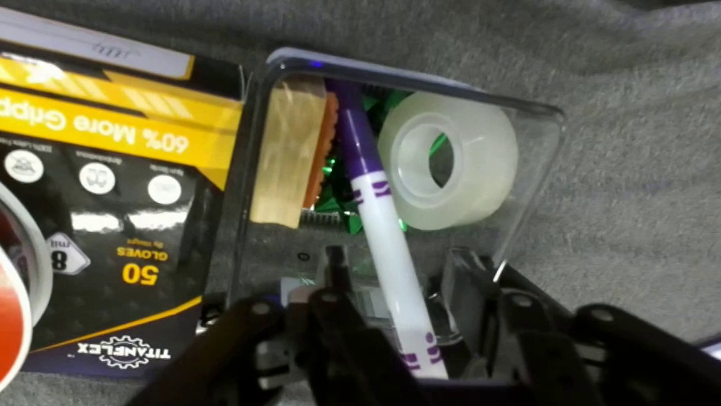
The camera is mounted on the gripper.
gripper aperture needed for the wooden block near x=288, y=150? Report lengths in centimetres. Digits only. 1.9
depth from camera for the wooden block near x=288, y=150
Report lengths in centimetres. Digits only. 16.3
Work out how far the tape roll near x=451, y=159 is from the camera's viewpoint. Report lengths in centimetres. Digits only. 17.8
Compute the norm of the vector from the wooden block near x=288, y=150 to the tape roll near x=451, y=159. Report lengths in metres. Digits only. 0.064
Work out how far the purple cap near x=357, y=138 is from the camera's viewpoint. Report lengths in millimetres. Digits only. 183
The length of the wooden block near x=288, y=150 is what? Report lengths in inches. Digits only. 2.1
